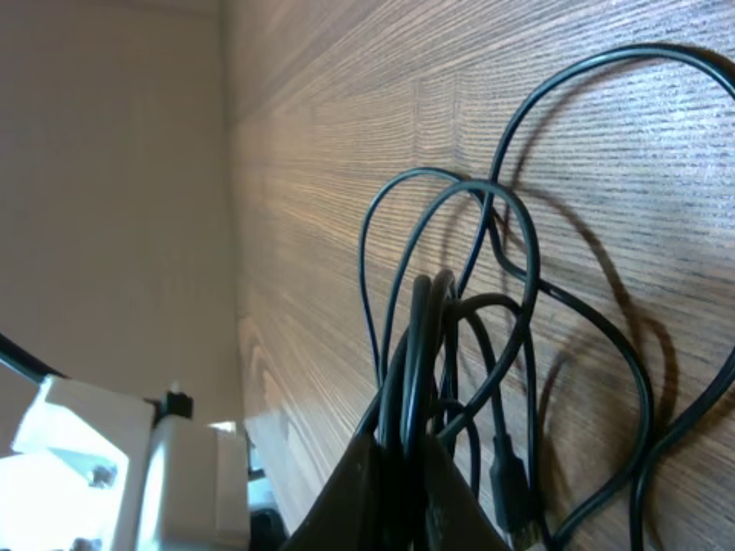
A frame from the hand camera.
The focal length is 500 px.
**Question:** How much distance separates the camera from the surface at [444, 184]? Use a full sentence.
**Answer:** From the lens, the surface at [444, 184] is about 22.6cm away.

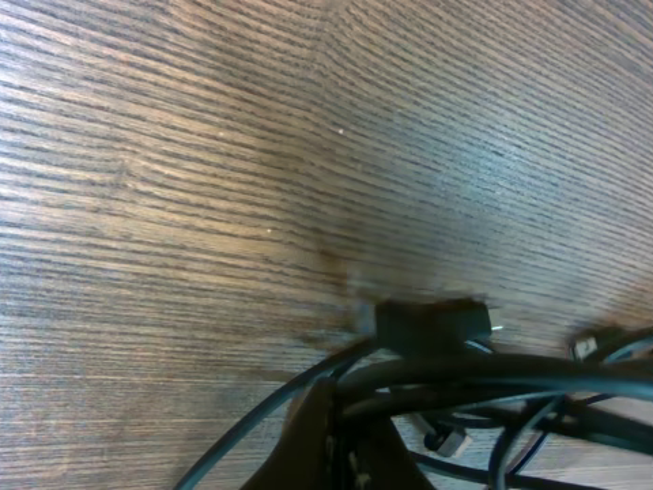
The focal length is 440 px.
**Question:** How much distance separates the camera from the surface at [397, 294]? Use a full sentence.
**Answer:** From the lens, the surface at [397, 294] is about 14.5cm away.

